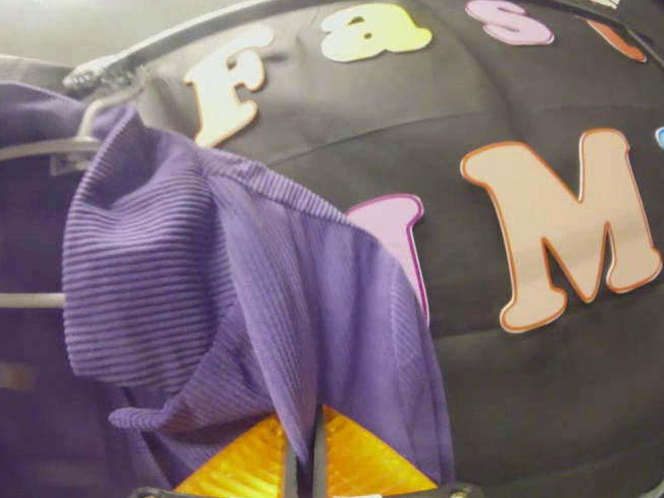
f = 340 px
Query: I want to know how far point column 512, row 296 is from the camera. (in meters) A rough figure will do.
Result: 0.42 meters
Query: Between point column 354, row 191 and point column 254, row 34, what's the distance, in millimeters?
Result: 621 millimeters
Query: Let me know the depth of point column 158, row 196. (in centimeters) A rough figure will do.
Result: 12 centimeters
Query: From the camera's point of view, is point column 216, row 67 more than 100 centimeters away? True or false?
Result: False
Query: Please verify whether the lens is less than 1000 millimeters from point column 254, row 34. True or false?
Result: True
